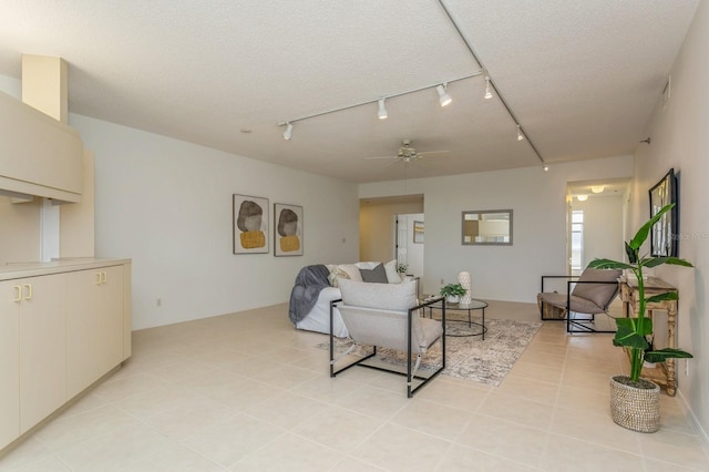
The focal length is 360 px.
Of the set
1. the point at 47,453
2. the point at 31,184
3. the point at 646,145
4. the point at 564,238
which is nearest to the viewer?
the point at 47,453

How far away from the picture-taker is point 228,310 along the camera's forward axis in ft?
19.7

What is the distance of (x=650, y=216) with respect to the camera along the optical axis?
12.9 feet

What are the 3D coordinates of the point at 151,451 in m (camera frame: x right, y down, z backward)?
(-1.16, 1.23, -2.08)

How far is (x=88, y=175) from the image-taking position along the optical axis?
11.7 ft

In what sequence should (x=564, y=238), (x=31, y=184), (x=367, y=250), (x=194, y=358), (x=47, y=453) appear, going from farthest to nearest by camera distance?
(x=367, y=250), (x=564, y=238), (x=194, y=358), (x=31, y=184), (x=47, y=453)

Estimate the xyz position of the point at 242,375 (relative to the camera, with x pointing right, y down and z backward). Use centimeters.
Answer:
(-100, 124, -325)

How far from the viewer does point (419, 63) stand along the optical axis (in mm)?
3006

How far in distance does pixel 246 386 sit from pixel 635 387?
278 cm

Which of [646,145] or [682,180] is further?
[646,145]

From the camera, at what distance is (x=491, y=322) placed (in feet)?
17.3

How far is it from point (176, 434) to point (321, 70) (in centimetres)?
292

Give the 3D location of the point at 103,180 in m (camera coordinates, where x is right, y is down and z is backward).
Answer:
(-3.13, -0.70, -4.54)

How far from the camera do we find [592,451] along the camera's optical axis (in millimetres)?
2074

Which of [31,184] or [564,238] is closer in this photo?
[31,184]

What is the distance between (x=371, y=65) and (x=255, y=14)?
1.04m

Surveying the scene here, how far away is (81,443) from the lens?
2.16 metres

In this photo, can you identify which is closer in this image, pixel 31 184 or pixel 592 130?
pixel 31 184

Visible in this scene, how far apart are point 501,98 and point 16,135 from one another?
4057mm

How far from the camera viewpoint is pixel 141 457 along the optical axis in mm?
2027

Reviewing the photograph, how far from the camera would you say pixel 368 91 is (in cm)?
356

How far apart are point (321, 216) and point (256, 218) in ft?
6.19

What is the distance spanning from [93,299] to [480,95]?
392 cm
